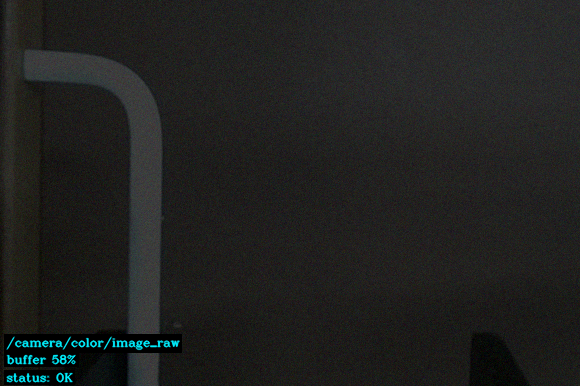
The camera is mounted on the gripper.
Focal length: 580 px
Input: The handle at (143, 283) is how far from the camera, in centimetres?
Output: 13.3
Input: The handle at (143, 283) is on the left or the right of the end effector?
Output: left
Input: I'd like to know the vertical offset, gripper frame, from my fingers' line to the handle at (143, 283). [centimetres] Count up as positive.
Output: 3.6
